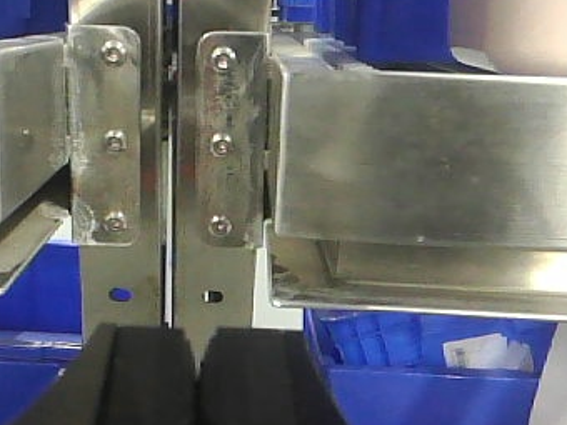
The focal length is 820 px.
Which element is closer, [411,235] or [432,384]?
[411,235]

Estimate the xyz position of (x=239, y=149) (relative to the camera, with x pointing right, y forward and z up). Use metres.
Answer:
(-0.023, 0.437, 0.034)

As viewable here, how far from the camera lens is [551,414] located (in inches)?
36.20

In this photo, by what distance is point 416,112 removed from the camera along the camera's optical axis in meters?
0.322

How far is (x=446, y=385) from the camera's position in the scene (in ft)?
3.034

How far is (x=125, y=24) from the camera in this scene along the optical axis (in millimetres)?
419

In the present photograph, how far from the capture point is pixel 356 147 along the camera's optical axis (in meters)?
0.325

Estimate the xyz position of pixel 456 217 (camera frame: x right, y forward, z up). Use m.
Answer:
(0.067, 0.337, -0.002)

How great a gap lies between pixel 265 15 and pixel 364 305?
16.0 cm

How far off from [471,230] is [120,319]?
0.760 feet

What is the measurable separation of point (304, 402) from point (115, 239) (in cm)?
38.3

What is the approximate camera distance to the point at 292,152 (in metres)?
0.325

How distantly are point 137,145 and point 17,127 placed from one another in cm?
11.5

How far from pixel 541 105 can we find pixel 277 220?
108 mm

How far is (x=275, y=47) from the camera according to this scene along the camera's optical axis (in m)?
0.424

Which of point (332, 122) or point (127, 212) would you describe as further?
point (127, 212)

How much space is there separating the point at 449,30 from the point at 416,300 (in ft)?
1.327

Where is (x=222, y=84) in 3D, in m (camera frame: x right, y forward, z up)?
(-0.031, 0.425, 0.067)

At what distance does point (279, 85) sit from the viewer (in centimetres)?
33.3

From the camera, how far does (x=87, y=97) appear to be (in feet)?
1.412

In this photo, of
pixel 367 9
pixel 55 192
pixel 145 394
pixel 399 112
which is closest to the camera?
pixel 145 394

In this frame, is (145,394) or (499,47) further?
(499,47)

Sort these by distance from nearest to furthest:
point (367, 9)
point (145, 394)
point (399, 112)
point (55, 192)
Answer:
1. point (145, 394)
2. point (399, 112)
3. point (55, 192)
4. point (367, 9)
